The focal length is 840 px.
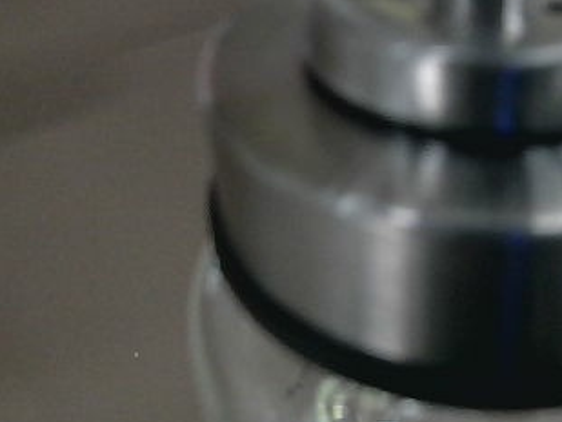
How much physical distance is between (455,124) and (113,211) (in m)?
0.127

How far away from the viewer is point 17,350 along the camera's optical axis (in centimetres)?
28.7

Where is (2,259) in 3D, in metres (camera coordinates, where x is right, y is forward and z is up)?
(-0.090, 0.286, -0.016)

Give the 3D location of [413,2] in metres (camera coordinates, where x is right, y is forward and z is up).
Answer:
(0.050, 0.314, 0.079)

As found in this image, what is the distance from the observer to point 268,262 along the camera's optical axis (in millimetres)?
309

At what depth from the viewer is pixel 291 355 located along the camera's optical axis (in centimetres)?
30.2

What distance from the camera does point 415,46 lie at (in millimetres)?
305

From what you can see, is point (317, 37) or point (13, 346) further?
point (317, 37)

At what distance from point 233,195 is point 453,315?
9.2 cm

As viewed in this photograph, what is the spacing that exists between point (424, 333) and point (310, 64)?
11.0cm

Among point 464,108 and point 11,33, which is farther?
point 464,108

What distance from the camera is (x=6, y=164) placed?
0.941 feet

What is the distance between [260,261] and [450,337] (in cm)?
7.4

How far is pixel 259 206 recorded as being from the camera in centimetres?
30.7

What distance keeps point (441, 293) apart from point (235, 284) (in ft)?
0.245

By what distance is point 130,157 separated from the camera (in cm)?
29.6

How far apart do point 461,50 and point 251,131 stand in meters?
0.083

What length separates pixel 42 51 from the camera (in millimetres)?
290

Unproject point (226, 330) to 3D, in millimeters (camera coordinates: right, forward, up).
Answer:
(-19, 304, -42)

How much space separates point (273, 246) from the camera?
0.307 metres

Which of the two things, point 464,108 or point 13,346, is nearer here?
point 13,346
